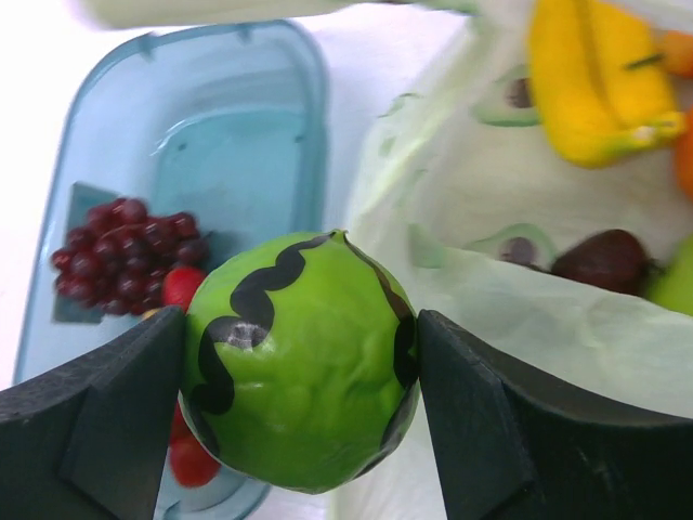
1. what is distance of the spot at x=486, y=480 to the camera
93 millimeters
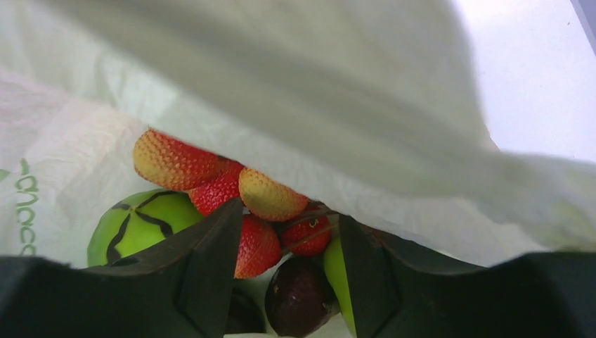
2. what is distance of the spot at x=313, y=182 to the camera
187 millimeters
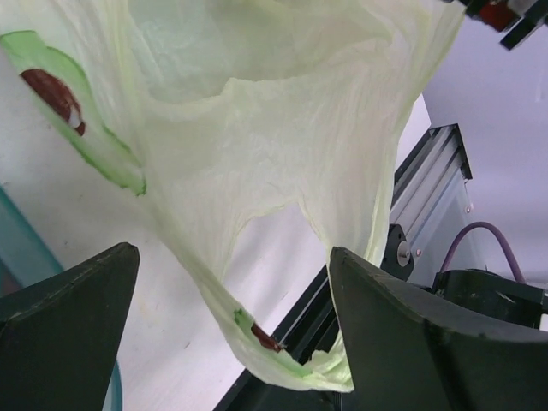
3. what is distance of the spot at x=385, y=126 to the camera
235 millimeters
